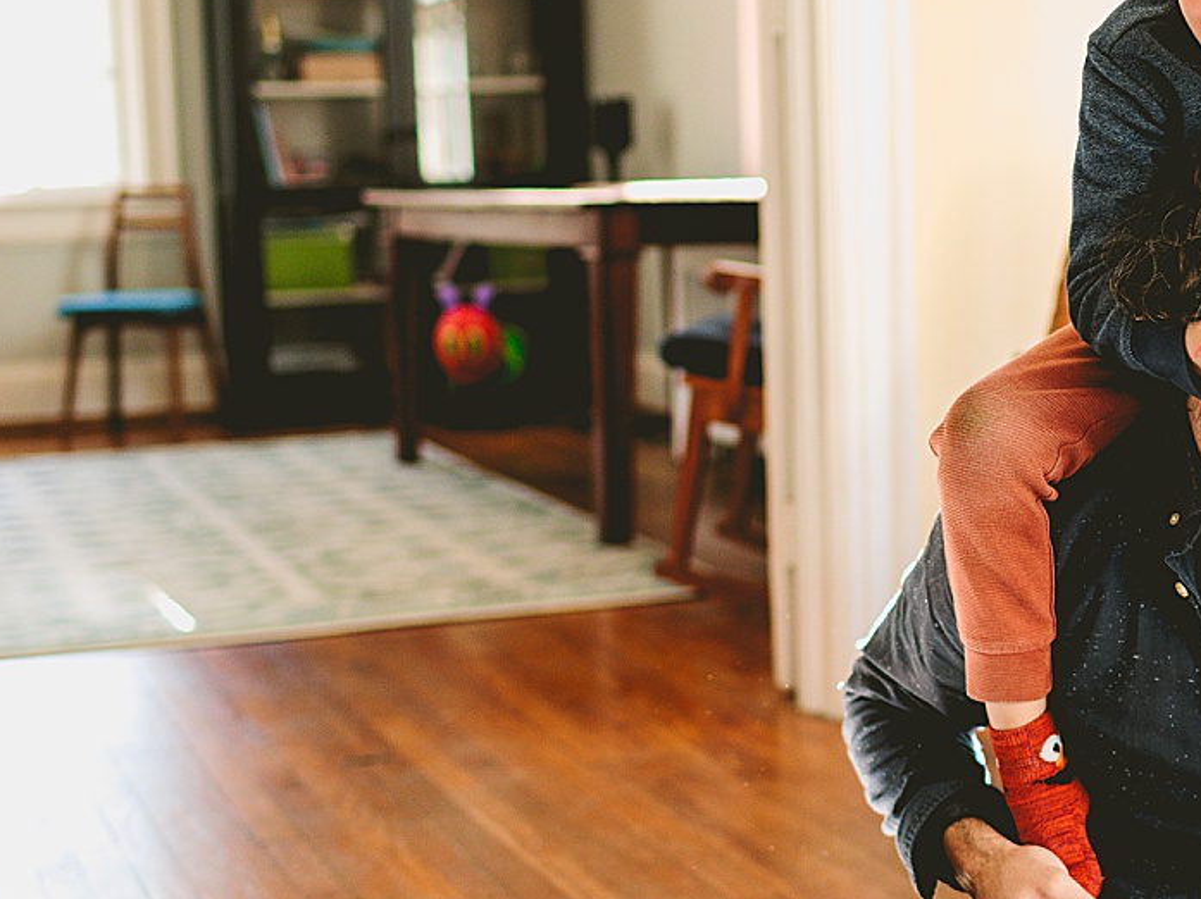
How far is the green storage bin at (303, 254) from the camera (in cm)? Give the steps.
Edges: (262, 252), (355, 252)
Real size: about 33.8 cm
Apparent size = 355 - 262 = 93 px
Focal length: about 2130 px
Distance = focal length * real size / apparent size = 2130 * 33.8 / 93 = 774.1 cm
